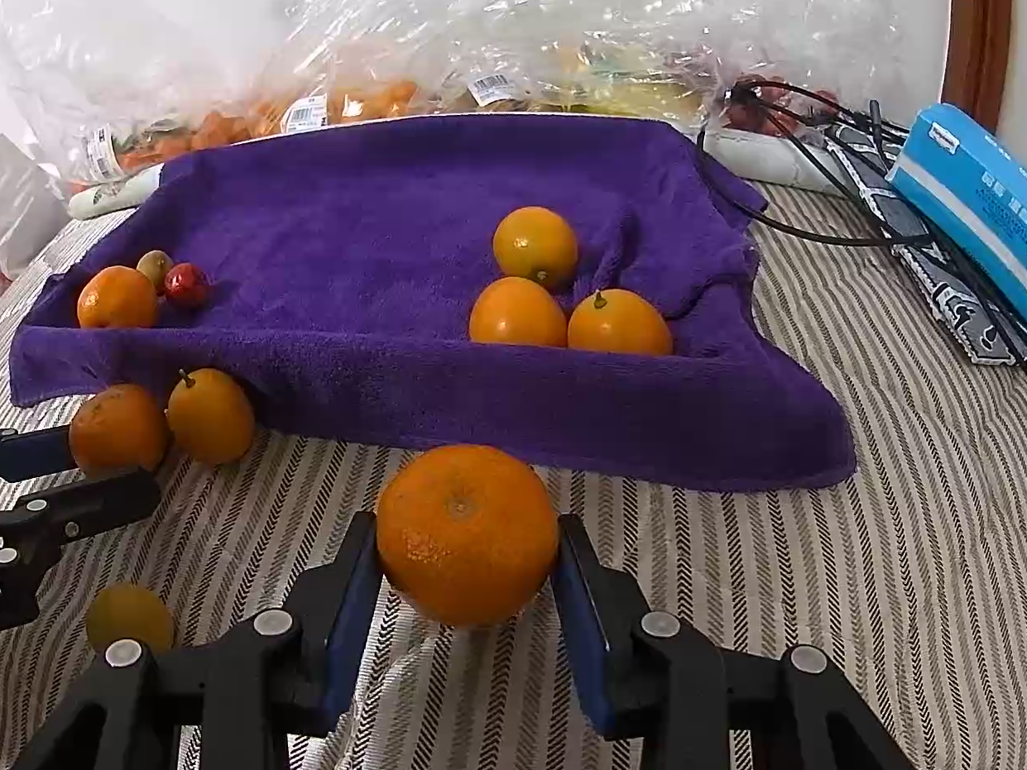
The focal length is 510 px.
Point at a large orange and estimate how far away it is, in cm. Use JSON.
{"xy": [467, 523], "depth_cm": 9.9}
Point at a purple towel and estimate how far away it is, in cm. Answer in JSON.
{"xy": [343, 255], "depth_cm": 24.4}
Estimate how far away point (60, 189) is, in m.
0.458
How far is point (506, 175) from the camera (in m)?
0.276
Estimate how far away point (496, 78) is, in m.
0.306
